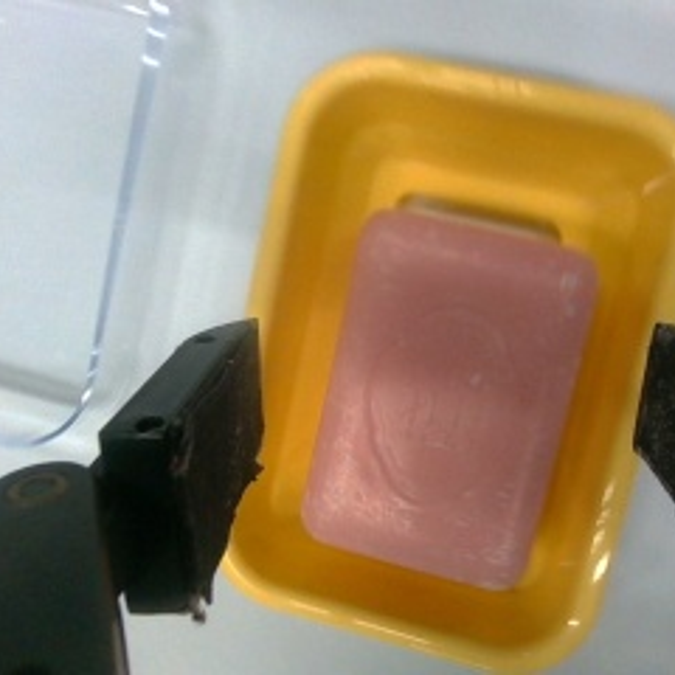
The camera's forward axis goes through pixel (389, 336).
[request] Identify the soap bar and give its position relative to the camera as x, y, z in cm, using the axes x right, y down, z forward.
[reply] 1.7, -0.9, 12.7
